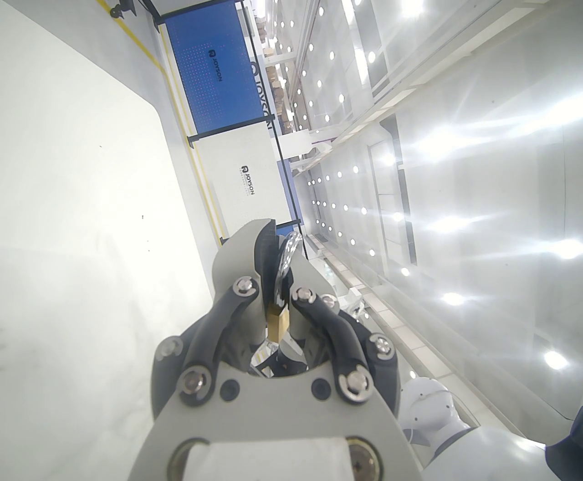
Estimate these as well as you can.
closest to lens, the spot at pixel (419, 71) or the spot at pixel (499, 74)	the spot at pixel (499, 74)
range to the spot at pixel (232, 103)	9 ft
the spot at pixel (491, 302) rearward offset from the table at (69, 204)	11 ft
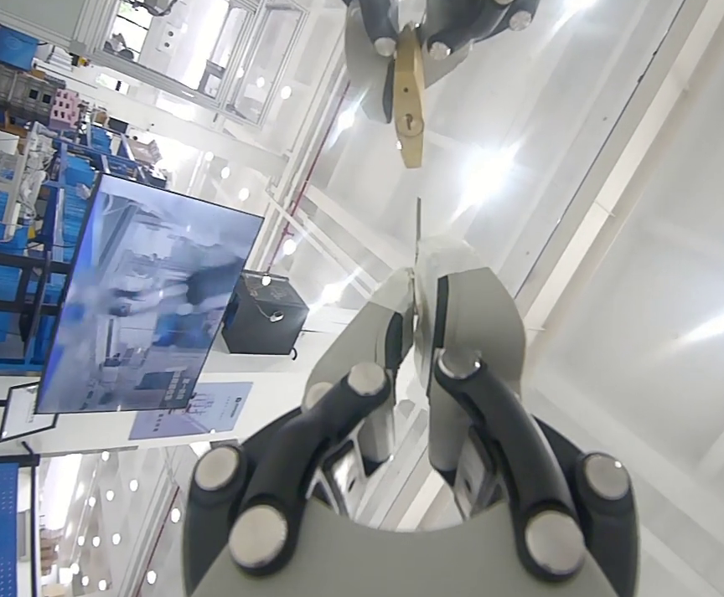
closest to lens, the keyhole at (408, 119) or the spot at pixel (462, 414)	the spot at pixel (462, 414)
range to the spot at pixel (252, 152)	15 ft
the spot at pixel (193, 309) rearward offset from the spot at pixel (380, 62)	7 ft
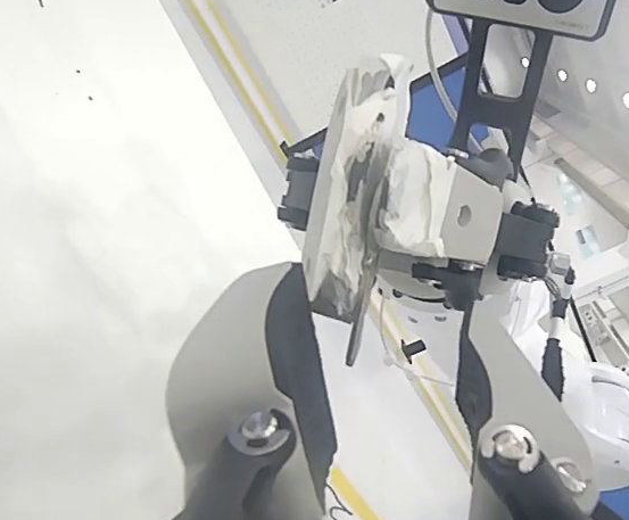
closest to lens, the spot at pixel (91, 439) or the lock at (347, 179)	the lock at (347, 179)
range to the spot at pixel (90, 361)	1 ft
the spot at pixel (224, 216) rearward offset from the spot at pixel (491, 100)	1 ft
